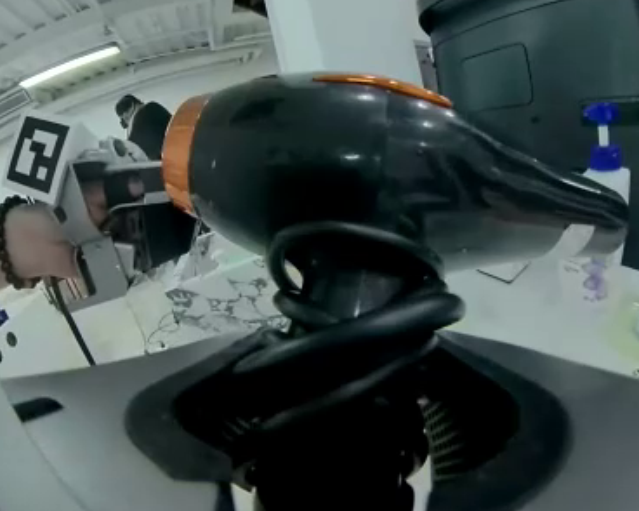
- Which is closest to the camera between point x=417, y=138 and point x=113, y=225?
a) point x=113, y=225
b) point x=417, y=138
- b
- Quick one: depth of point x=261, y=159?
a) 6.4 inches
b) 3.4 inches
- b
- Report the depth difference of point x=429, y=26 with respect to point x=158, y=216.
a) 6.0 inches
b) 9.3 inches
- b
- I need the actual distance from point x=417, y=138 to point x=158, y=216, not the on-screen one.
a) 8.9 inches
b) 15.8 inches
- a
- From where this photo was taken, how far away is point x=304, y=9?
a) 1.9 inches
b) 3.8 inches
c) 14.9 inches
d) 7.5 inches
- c
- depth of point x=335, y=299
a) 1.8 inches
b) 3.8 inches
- b
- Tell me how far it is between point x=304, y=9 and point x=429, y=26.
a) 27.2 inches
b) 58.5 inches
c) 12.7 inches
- c
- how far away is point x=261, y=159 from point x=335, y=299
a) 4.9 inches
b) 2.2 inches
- b
